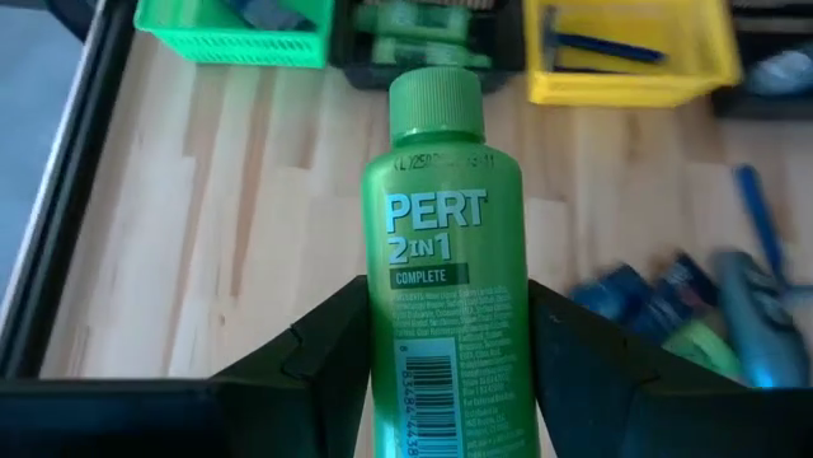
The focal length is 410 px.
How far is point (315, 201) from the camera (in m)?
0.34
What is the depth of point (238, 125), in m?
0.36
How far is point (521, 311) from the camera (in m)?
0.09
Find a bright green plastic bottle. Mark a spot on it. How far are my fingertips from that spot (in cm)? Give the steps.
Where the fingertips would meet: pixel (447, 304), depth ≈ 11.0 cm
Bright green plastic bottle: pixel (442, 266), depth ≈ 8.4 cm
Forward = object depth - fingertip depth = 8.4 - 11.0 = -2.6 cm
Right of the fingertips ≈ -0.3 cm
Down from the fingertips ≈ -1.2 cm
Distance = √(forward² + right² + down²) = √((-2.6)² + (-0.3)² + (-1.2)²) = 2.9 cm
